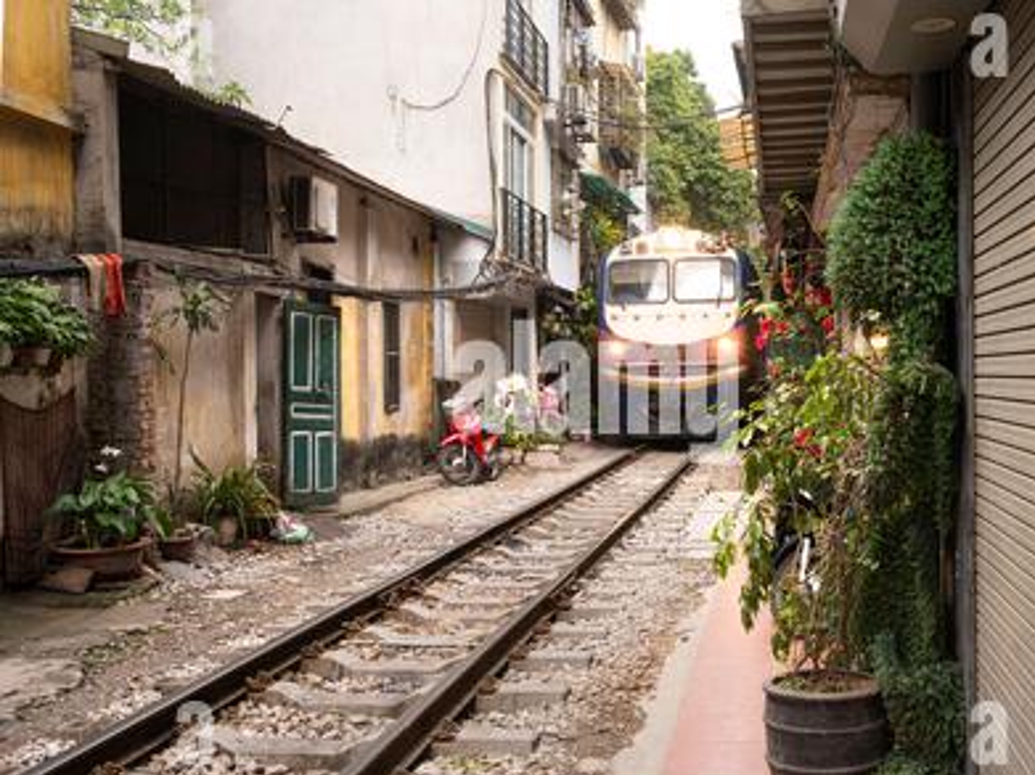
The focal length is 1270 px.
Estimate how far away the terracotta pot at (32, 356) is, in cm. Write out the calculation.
Edges: (13, 357), (51, 357)
Physical size ~ 25.3 cm
Apparent size = 51 - 13 = 38 px
Depth = focal length * physical size / apparent size = 1270 * 25.3 / 38 = 845.6 cm
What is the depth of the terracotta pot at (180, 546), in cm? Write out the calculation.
Edges: (157, 545), (198, 545)
Physical size ~ 32.9 cm
Apparent size = 198 - 157 = 41 px
Depth = focal length * physical size / apparent size = 1270 * 32.9 / 41 = 1019.1 cm
